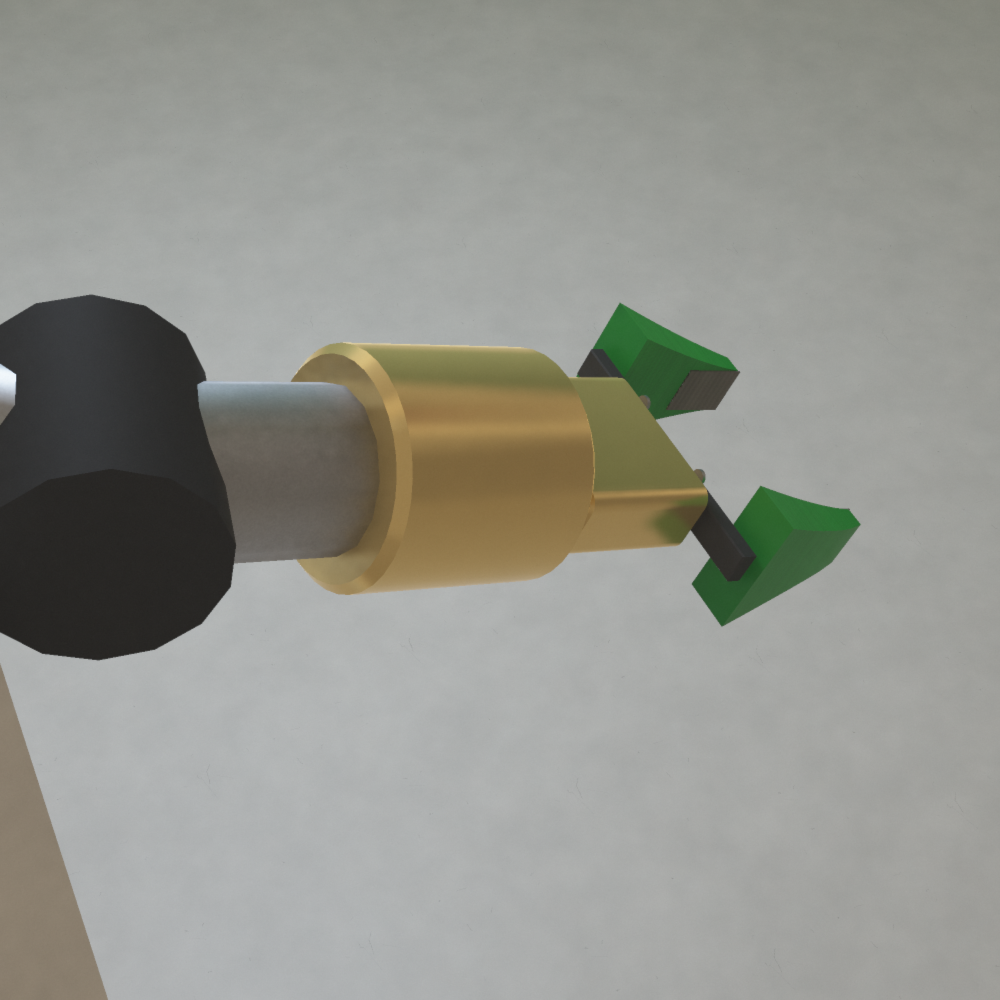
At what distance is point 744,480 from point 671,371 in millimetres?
1161

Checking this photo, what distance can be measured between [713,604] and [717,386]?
0.305ft

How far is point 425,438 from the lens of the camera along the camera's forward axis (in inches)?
18.28

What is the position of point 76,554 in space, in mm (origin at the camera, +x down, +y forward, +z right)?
(13, 414, -99)

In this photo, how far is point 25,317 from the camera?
0.443m

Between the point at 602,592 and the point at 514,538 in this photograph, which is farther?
the point at 602,592

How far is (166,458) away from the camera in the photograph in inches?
16.13

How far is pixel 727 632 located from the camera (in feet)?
5.222

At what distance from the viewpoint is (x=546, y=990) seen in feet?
4.366

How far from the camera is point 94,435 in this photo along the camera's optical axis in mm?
407

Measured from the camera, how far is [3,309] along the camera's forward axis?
1964mm

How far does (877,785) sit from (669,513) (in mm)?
996

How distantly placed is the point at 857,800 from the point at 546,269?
78.5cm

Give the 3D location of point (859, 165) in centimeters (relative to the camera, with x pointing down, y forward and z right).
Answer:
(-40.7, 214.4, 43.7)

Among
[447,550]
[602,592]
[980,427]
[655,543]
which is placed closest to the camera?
[447,550]

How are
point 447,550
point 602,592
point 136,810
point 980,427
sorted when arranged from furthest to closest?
point 980,427, point 602,592, point 136,810, point 447,550

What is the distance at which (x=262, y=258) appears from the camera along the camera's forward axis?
202.6cm

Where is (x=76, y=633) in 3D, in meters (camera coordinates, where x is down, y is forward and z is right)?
(0.033, 0.431, -0.103)

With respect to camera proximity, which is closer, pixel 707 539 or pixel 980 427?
pixel 707 539

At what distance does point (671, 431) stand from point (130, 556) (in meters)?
1.403

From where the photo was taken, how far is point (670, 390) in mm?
600

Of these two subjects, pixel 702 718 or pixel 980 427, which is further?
pixel 980 427

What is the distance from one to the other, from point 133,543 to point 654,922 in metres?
1.029
